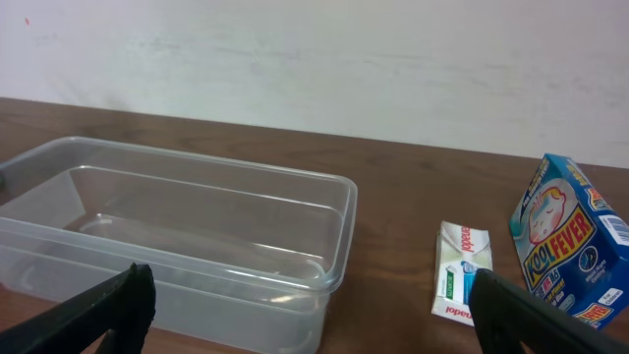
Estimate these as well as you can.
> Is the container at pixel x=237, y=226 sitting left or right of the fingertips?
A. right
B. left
B. left
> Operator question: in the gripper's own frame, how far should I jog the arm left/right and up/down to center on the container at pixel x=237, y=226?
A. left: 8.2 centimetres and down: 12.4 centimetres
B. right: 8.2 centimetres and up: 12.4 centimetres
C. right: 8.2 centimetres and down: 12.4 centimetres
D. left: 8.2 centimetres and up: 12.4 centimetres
A. left: 8.2 centimetres and down: 12.4 centimetres
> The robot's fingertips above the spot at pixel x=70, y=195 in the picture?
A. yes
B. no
B. no
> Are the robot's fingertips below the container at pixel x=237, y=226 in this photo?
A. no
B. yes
B. yes
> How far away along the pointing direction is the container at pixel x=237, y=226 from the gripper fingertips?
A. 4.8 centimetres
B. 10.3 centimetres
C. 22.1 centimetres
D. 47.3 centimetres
C. 22.1 centimetres
